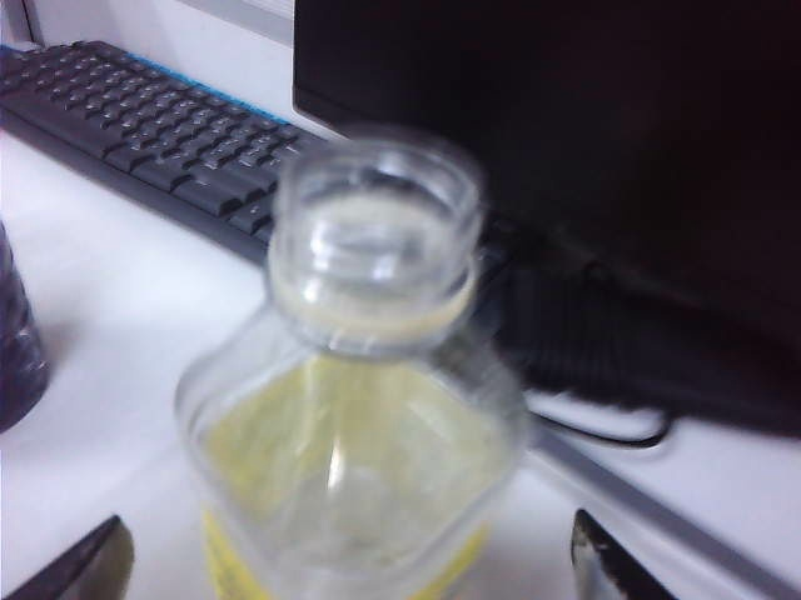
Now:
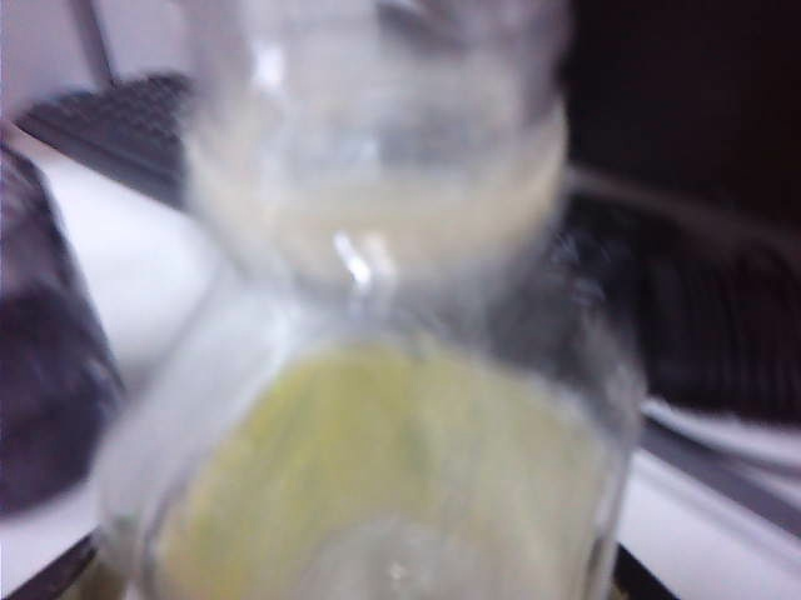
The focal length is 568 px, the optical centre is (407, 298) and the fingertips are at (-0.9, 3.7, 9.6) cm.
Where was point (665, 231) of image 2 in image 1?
[533, 238]
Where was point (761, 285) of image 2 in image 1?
[596, 292]
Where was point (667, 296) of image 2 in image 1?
[524, 296]
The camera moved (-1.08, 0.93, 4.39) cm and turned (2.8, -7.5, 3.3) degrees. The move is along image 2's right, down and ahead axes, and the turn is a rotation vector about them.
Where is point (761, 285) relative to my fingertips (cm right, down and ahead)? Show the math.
In image 1: (596, 292)
Lens distortion: small
Without the rotation = (596, 292) rotated by (-2.8, 7.5, -3.3) degrees = (683, 307)
Disparity in x = 683 - 761 = -78 px
Pixels from centre = 683 - 407 = 276 px
Depth = (focal length · move right - pixels from centre · move ahead) / disparity = (568 · (-1.08) - 276 · 4.39) / (-78) = (-613.44 - 1211.64) / (-78) = -1825.08 / (-78) = 23.4 cm
Right of the camera = (x - centre x) · depth / focal length = (761 - 407) · 23.4 / 568 = 14.6 cm
Down from the camera = (y - centre y) · depth / focal length = (285 - 298) · 23.4 / 568 = -0.5 cm
Offset = (right, down, depth) - fingertips = (14.6, -0.5, 23.4) - (-0.9, 3.7, 9.6) = (15.5, -4.2, 13.8) cm
If I closed now, would that point be between the fingertips? no
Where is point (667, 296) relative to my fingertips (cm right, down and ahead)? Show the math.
In image 1: (524, 296)
Lens distortion: small
Without the rotation = (524, 296) rotated by (-2.8, 7.5, -3.3) degrees = (605, 315)
Disparity in x = 605 - 667 = -62 px
Pixels from centre = 605 - 407 = 198 px
Depth = (focal length · move right - pixels from centre · move ahead) / disparity = (568 · (-1.08) - 198 · 4.39) / (-62) = (-613.44 - 869.22) / (-62) = -1482.66 / (-62) = 23.9 cm
Right of the camera = (x - centre x) · depth / focal length = (667 - 407) · 23.9 / 568 = 10.9 cm
Down from the camera = (y - centre y) · depth / focal length = (296 - 298) · 23.9 / 568 = -0.1 cm
Offset = (right, down, depth) - fingertips = (10.9, -0.1, 23.9) - (-0.9, 3.7, 9.6) = (11.8, -3.8, 14.3) cm
If I closed now, would that point be between the fingertips? no
